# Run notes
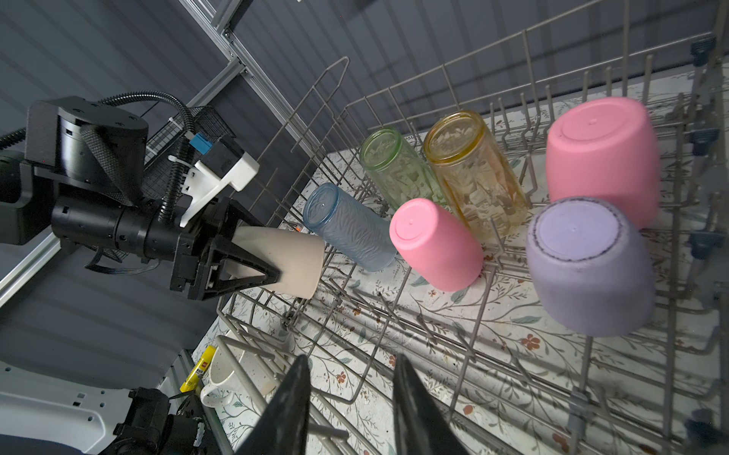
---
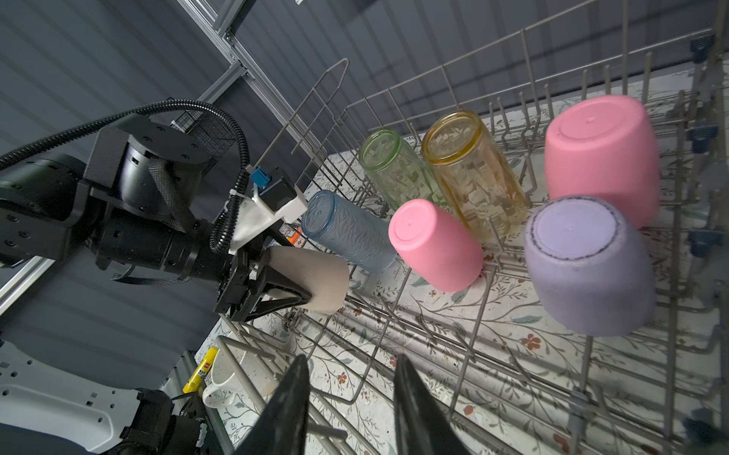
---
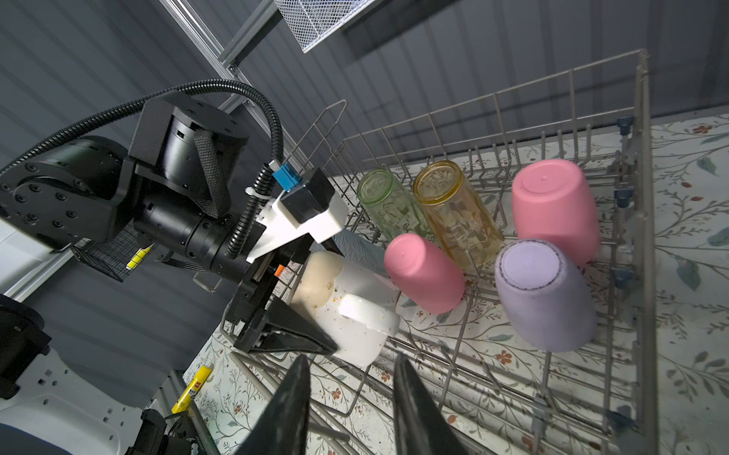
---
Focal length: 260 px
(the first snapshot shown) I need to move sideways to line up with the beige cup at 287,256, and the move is 70 millimetres to the left.
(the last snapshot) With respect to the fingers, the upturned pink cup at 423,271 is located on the right.
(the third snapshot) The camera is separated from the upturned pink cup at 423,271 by 298 millimetres.
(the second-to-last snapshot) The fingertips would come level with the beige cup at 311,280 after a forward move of 190 millimetres.
